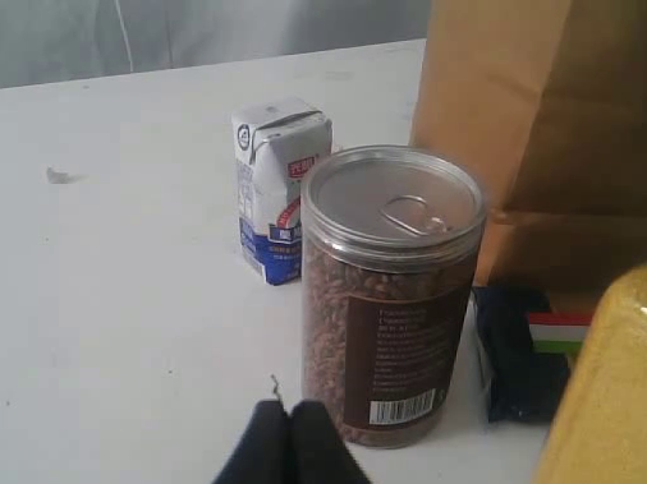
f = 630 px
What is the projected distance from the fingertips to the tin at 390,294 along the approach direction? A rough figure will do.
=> Roughly 5 in.
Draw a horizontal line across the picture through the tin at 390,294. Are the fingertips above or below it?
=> Below.
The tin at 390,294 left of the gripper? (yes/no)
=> No.
